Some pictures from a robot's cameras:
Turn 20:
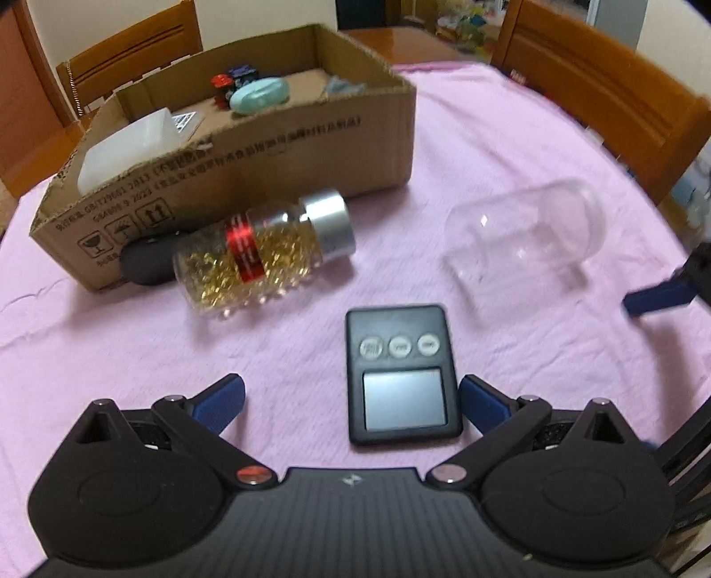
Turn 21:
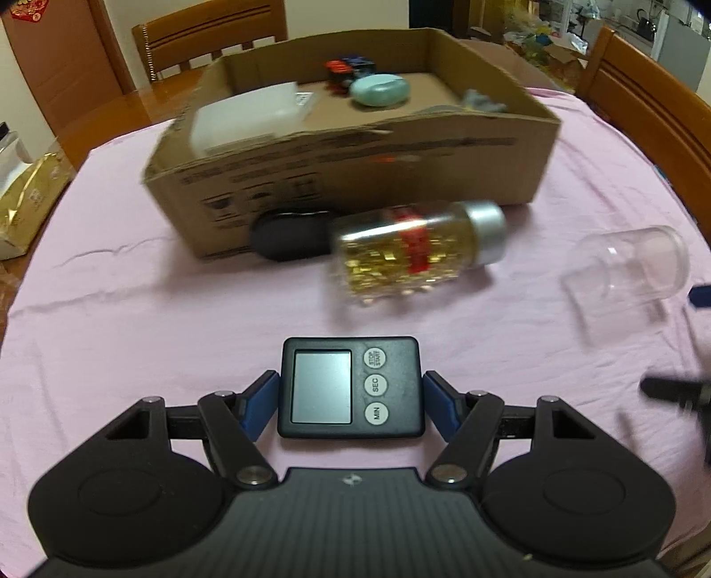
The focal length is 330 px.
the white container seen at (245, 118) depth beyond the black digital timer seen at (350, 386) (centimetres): 6.1
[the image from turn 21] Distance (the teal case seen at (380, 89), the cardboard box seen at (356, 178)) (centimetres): 15.7
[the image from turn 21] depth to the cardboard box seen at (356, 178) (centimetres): 17.8
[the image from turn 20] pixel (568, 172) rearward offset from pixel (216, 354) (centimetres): 6.1
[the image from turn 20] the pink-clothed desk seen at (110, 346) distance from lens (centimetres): 17.4
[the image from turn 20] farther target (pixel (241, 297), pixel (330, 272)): pixel (330, 272)
